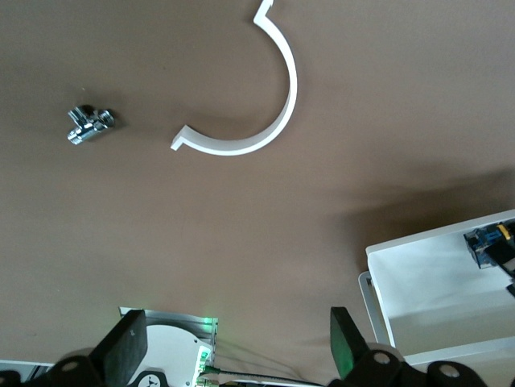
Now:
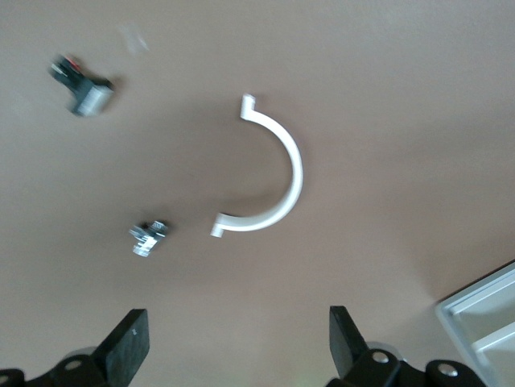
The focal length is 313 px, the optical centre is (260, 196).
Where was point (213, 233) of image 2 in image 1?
[172, 145]
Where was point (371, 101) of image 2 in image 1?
[394, 58]
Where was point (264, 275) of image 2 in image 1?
[210, 204]
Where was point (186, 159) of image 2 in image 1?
[163, 44]
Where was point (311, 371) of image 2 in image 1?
[224, 301]
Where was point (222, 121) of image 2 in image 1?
[224, 13]
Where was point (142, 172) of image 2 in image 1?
[101, 39]
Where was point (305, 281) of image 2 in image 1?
[250, 221]
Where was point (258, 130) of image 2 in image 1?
[264, 42]
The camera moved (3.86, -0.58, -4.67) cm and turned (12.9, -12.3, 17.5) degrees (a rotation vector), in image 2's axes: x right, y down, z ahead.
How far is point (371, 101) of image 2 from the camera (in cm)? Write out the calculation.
Same point in image 1: (394, 58)
Lens distortion: small
With the camera's turn undone = (394, 58) rotated by (-12.9, 12.3, -17.5) degrees = (425, 82)
Shift in x = 425 - 371 = 54 px
Pixels from centre = 425 - 260 = 165 px
Depth = (focal length · move right - pixels from centre · move ahead) / shift = (313 · 3.86 - 165 · (-4.67)) / 54 = (1208.18 - (-770.55)) / 54 = 1978.73 / 54 = 36.6 cm
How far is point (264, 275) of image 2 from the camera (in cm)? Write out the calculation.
Same point in image 1: (210, 204)
Lens distortion: small
With the camera's turn undone = (210, 204) rotated by (-12.9, 12.3, -17.5) degrees = (292, 280)
Shift in x = 292 - 264 = 28 px
Pixels from centre = 292 - 260 = 32 px
Depth = (focal length · move right - pixels from centre · move ahead) / shift = (313 · 3.86 - 32 · (-4.67)) / 28 = (1208.18 - (-149.44)) / 28 = 1357.62 / 28 = 48.5 cm
